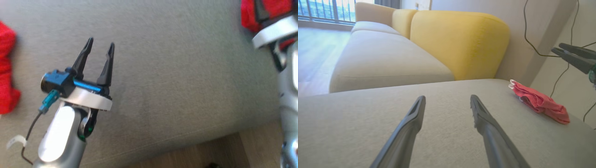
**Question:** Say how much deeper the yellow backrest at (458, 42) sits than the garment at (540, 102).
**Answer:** It's 13.7 inches deeper.

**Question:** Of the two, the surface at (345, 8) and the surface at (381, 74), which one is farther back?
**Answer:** Looks like the surface at (345, 8).

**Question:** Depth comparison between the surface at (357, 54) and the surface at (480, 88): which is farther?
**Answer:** My answer is the surface at (357, 54).

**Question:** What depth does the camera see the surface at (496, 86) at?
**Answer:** It's about 19.5 inches away.

